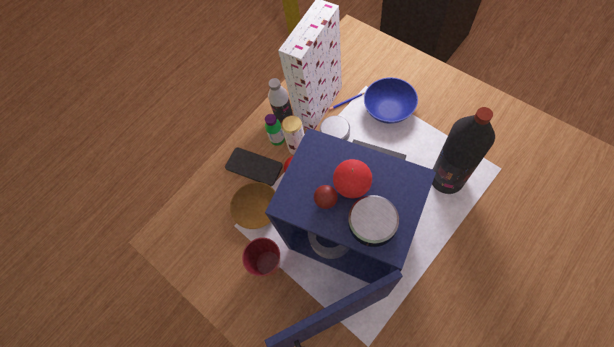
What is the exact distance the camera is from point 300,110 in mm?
1034

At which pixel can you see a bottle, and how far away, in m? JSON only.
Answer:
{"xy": [274, 129], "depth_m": 1.024}

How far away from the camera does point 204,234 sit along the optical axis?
1.011 meters

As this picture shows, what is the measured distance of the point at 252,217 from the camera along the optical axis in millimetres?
1010

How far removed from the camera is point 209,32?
2.592m

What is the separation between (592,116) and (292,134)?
1.916m

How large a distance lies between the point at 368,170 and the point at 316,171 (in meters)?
0.111

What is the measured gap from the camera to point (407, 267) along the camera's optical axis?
0.920 metres

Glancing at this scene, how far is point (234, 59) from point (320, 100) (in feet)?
5.282

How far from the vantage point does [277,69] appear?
2.399 m

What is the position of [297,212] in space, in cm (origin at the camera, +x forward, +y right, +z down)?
(69.6, -1.7, 7.2)

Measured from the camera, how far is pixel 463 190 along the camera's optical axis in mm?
984

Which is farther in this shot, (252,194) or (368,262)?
(252,194)

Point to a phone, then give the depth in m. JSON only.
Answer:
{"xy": [253, 166], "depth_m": 1.068}

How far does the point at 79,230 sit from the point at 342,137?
5.739 feet

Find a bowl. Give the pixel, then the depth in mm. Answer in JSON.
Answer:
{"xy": [390, 100], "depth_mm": 1115}

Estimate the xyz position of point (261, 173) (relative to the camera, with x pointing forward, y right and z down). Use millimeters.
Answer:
(1057, -128, -1)

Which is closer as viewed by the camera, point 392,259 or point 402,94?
point 392,259

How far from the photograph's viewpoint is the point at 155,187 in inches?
84.37

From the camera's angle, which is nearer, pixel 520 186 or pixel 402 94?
pixel 520 186
